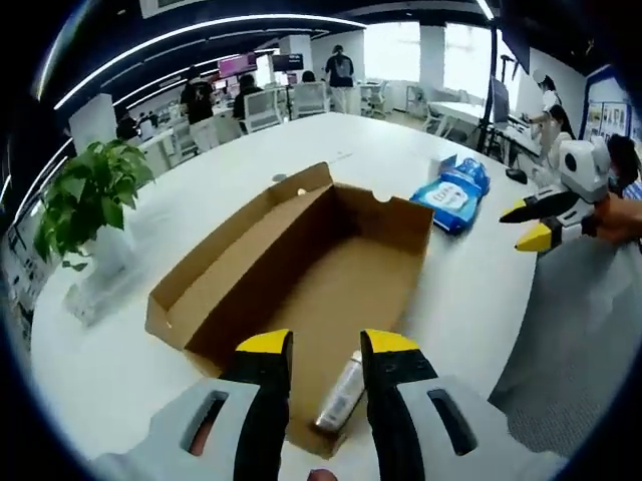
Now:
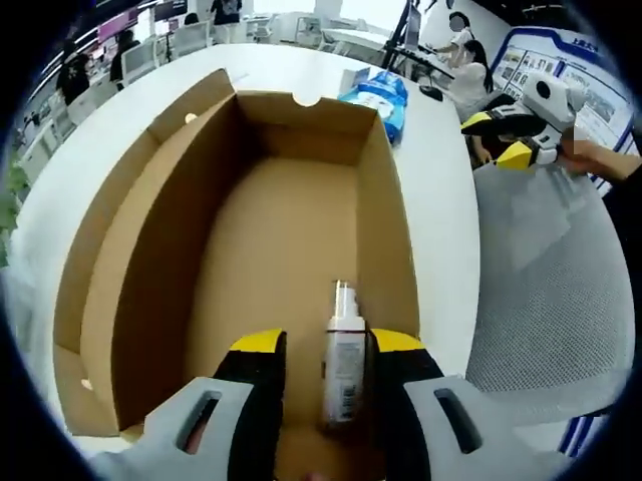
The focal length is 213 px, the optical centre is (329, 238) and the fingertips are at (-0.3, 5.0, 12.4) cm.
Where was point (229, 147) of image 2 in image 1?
[325, 223]
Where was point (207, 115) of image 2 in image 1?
[311, 198]
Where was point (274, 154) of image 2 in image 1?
[359, 234]
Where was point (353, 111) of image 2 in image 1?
[415, 210]
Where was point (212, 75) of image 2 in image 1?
[318, 165]
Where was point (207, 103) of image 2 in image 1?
[313, 185]
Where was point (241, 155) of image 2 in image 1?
[333, 229]
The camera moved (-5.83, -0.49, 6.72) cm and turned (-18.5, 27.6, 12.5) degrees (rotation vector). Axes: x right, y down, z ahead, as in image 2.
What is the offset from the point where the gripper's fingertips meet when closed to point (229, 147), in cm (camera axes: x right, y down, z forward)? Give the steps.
In image 1: (325, 223)
Lens distortion: too large to triangulate
Depth by eye ≈ 19.0 cm
Right of the camera ≈ -10.5 cm
Down from the camera ≈ -9.5 cm
From the fingertips = (right, down, depth) − fingertips = (-10.5, -9.5, 19.0) − (-0.3, 5.0, 12.4) = (-10.2, -14.5, 6.6) cm
Is that point where the fingertips would close? no
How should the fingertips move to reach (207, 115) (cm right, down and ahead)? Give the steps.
In image 1: (311, 198)
Lens distortion: too large to triangulate
Depth by eye ≈ 14.7 cm
Right of the camera ≈ -11.2 cm
Down from the camera ≈ -11.3 cm
From the fingertips = (right, down, depth) − fingertips = (-11.2, -11.3, 14.7) − (-0.3, 5.0, 12.4) = (-10.9, -16.3, 2.3) cm
Is that point where the fingertips would close? no
